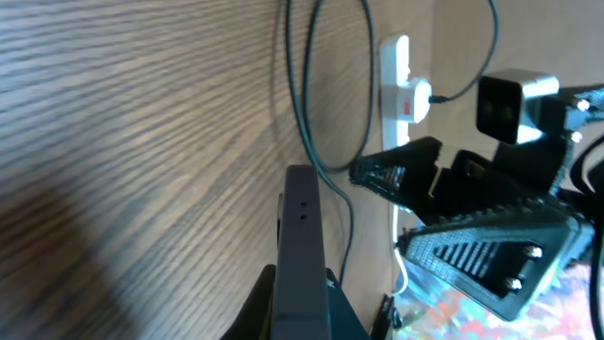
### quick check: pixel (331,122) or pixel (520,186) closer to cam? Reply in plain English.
Comparing pixel (331,122) with pixel (520,186), the nearer to the camera is pixel (520,186).

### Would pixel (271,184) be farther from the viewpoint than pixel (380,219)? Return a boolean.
false

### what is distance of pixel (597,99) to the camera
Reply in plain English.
The camera is separated from pixel (597,99) by 18 centimeters.

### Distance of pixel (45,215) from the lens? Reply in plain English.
Pixel (45,215) appears at a camera distance of 11 centimeters.

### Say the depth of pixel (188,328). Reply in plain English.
Pixel (188,328) appears at a camera distance of 18 centimeters.

